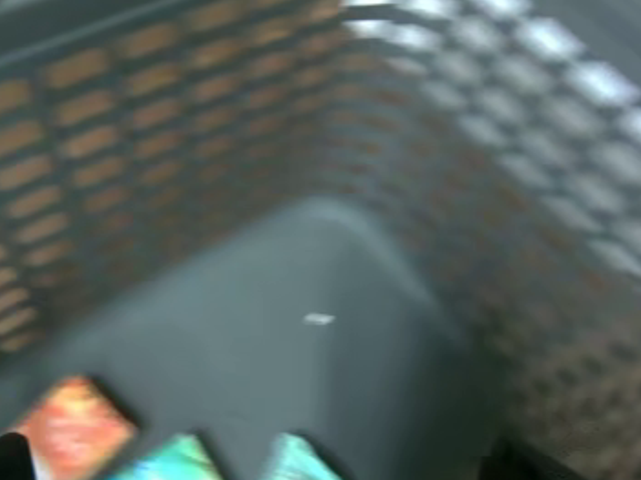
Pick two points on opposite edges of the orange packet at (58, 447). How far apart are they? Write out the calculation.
Actual size ≈ 5.1 cm
Opposite edges: (27, 416), (88, 477)
Apparent size = √((88 - 27)² + (477 - 416)²) = 86 px
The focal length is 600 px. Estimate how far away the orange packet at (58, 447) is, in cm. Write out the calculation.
Depth = focal length × actual size / apparent size = 600 × 5.1 / 86 = 35.6 cm
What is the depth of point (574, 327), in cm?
35.5
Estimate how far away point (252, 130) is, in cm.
36.5
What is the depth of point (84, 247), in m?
0.348
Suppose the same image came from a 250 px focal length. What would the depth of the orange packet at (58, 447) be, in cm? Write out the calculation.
Depth = focal length × actual size / apparent size = 250 × 5.1 / 86 = 14.8 cm
